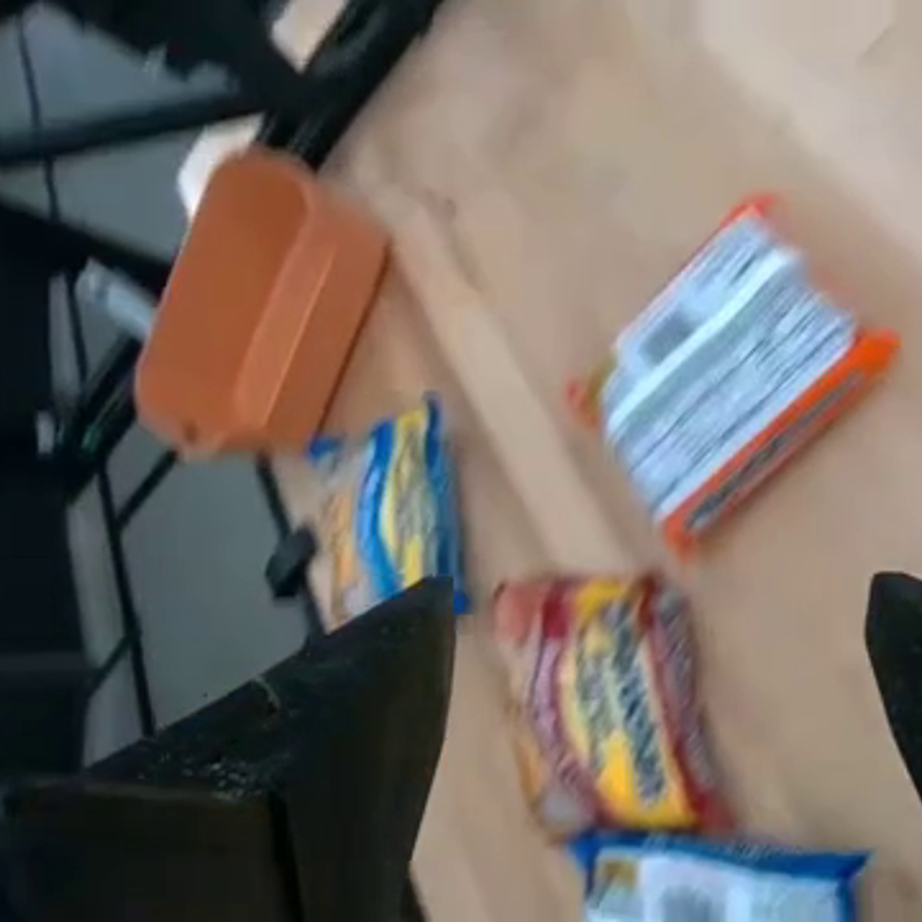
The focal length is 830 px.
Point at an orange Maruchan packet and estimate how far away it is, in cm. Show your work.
Location: (749, 357)
Endpoints: (622, 462), (823, 279)
Span in the image = √((823 - 622)² + (462 - 279)²) = 272 px
True span ≈ 12.4 cm
Distance = focal length × true span / span in the image = 830 × 12.4 / 272 = 37.8 cm
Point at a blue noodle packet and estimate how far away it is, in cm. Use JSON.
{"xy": [664, 879], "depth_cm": 35.2}
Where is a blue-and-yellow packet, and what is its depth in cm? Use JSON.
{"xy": [385, 523], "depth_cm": 49.9}
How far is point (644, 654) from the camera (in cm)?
37.2
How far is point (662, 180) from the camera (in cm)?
45.5
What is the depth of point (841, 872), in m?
0.313
